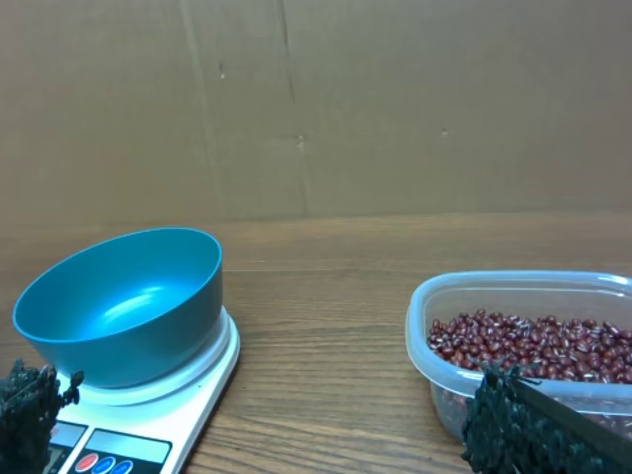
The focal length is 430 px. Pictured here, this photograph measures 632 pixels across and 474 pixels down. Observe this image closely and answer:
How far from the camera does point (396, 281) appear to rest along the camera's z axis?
47.7cm

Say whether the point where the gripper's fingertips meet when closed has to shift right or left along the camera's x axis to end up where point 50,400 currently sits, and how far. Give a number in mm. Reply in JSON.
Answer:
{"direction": "left", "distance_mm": 46}

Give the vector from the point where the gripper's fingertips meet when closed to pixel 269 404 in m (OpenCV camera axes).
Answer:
(-0.027, 0.098, 0.241)

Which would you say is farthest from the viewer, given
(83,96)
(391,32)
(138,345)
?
(83,96)

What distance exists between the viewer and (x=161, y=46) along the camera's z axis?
1.937ft

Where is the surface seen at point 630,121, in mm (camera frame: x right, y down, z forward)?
(366, -135, 540)

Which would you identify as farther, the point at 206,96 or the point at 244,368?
the point at 206,96

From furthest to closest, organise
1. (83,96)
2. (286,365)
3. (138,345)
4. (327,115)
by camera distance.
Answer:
(83,96), (327,115), (286,365), (138,345)

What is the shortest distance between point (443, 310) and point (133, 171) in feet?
1.82

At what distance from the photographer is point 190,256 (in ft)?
1.31

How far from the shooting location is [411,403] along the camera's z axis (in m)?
0.33

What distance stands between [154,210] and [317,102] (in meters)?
0.33

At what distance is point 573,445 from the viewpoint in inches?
2.80

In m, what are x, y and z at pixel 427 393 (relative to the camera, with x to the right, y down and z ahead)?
(0.083, 0.119, 0.336)

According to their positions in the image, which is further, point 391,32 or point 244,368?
point 391,32

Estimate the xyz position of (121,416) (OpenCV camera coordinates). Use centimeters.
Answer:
(-14.5, 13.5, 30.4)

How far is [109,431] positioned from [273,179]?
0.43 metres

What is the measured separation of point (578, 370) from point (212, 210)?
0.54m

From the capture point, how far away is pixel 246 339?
0.41 m

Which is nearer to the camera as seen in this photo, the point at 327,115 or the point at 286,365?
the point at 286,365

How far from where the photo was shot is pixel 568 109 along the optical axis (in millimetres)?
544

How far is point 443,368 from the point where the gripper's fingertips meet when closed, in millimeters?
187

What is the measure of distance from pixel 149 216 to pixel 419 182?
0.45 meters

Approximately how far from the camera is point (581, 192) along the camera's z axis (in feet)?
1.91

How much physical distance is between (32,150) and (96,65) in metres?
0.22

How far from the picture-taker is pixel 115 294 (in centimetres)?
40.0

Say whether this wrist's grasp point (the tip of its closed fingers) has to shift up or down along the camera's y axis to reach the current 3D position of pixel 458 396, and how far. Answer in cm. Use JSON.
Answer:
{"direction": "down", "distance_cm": 5.9}
